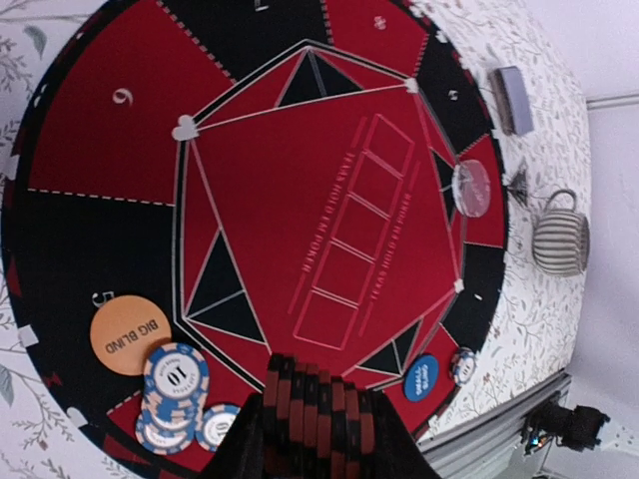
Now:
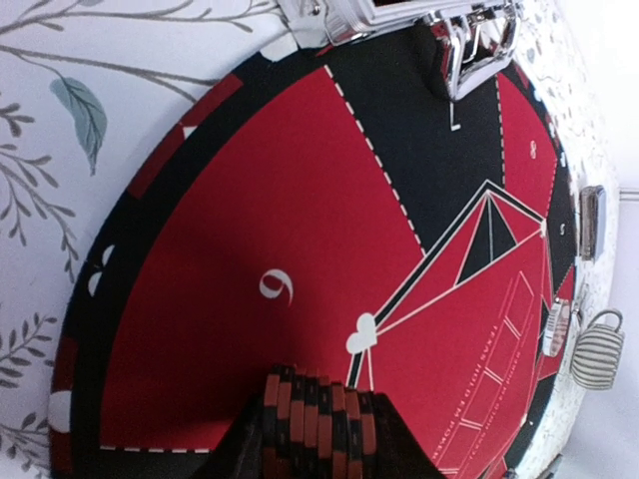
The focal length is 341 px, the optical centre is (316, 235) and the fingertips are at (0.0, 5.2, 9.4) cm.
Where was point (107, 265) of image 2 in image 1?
[43, 93]
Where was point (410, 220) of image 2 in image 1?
[219, 61]
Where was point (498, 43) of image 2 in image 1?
out of view
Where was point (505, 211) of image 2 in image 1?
[339, 63]
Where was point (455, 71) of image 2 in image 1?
out of view
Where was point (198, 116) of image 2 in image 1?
[83, 29]
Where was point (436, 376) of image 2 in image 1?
[274, 177]
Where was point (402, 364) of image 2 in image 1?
[231, 160]
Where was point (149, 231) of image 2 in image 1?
[61, 76]
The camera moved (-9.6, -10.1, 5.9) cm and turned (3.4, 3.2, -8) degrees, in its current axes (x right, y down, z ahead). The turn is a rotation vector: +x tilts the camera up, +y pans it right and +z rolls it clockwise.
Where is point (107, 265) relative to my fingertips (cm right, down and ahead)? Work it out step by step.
In image 1: (43, 93)
Lens distortion: too large to triangulate
Depth ≈ 7.5 cm
Right of the camera ≈ -5.3 cm
Down from the camera ≈ 0.8 cm
Offset = (right, down, depth) - fingertips = (-5.3, 0.8, 7.5) - (0.0, 5.2, 9.4) = (-5.3, -4.4, -1.9) cm
If I closed now, would that point be between the fingertips? no
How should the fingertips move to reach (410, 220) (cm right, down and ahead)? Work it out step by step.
In image 1: (219, 61)
Lens distortion: too large to triangulate
Depth ≈ 13.5 cm
Right of the camera = (x - centre x) · depth / focal length = (410 - 316) · 13.5 / 341 = 3.7 cm
Down from the camera = (y - centre y) · depth / focal length = (220 - 235) · 13.5 / 341 = -0.6 cm
Offset = (right, down, depth) - fingertips = (3.7, -0.6, 13.5) - (0.0, 5.2, 9.4) = (3.7, -5.8, 4.1) cm
If I closed now, would that point be between the fingertips? no
